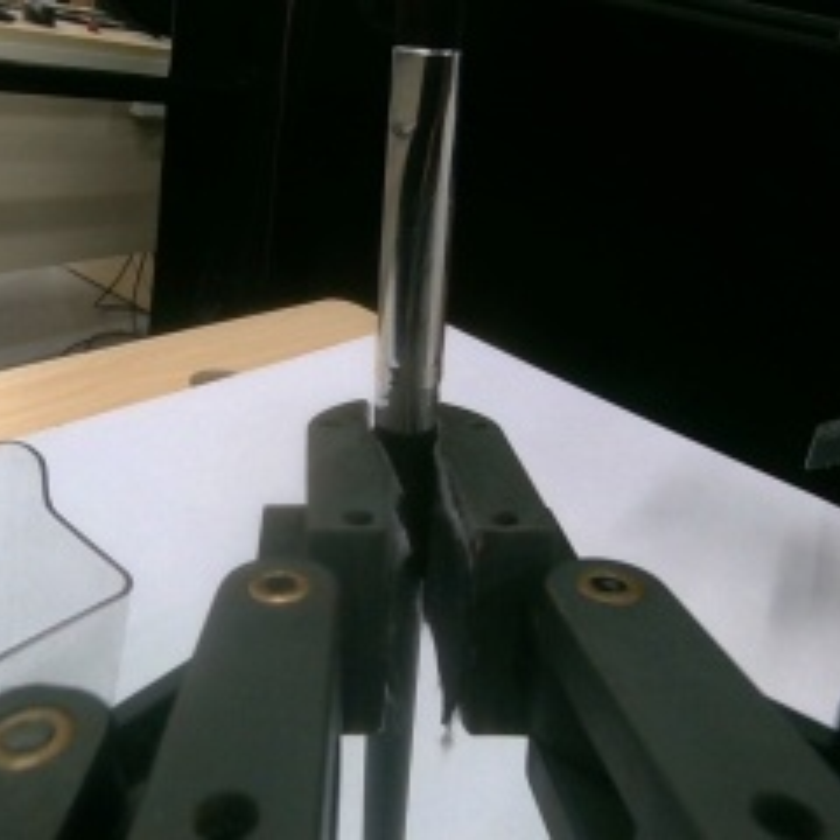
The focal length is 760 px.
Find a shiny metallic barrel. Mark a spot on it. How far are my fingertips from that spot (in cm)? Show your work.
Where the fingertips would meet: pixel (387, 469), depth ≈ 11.4 cm
Shiny metallic barrel: pixel (414, 229), depth ≈ 8.6 cm
Ahead = object depth - fingertip depth = 8.6 - 11.4 = -2.8 cm
Right of the fingertips ≈ 0.1 cm
Down from the fingertips ≈ -2.9 cm
Total distance = √(ahead² + right² + down²) = √((-2.8)² + 0.1² + (-2.9)²) = 4.0 cm
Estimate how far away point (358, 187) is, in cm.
149.1
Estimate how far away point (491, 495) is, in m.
0.084
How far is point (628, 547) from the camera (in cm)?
44.4
